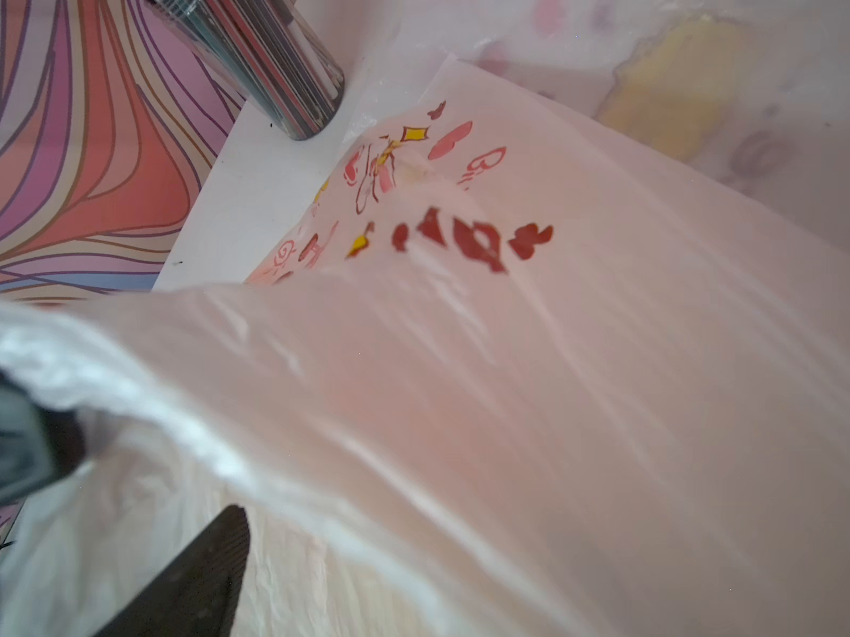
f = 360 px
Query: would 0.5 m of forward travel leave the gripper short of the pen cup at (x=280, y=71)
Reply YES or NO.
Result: NO
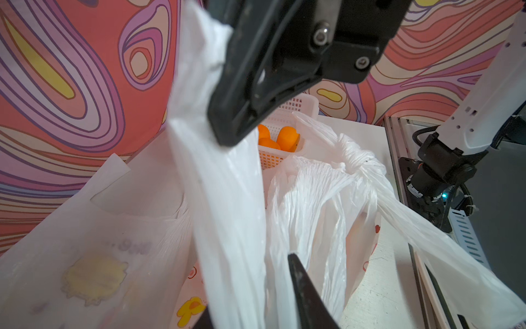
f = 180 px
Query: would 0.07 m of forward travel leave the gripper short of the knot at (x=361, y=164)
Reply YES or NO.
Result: YES
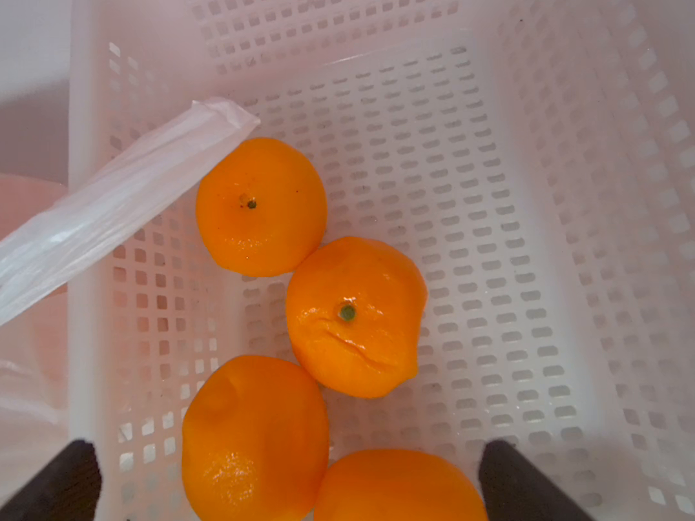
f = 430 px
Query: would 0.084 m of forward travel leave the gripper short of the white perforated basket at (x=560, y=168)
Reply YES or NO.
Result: YES
